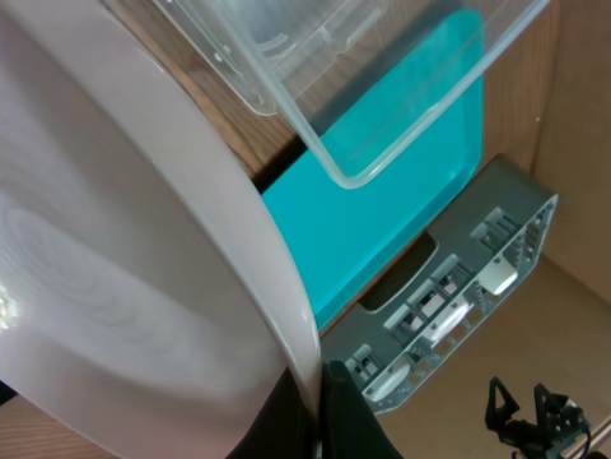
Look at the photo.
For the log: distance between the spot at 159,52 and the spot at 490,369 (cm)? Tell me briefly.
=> ~117.8cm
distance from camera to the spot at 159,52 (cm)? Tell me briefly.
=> Maybe 21.2cm.
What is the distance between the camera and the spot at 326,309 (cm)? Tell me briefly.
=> Maybe 56.6cm.
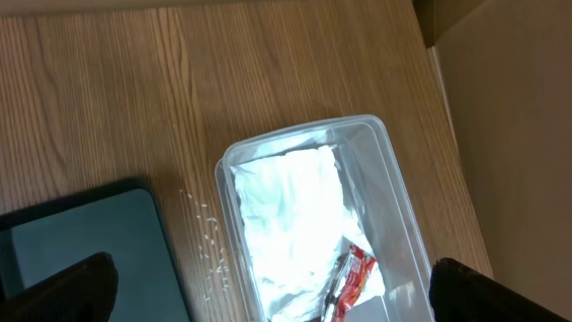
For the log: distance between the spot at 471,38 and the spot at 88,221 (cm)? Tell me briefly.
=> ~58.1cm
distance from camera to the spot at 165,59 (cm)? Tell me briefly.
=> Maybe 42.1cm.
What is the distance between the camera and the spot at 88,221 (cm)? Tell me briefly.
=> Maybe 36.5cm.
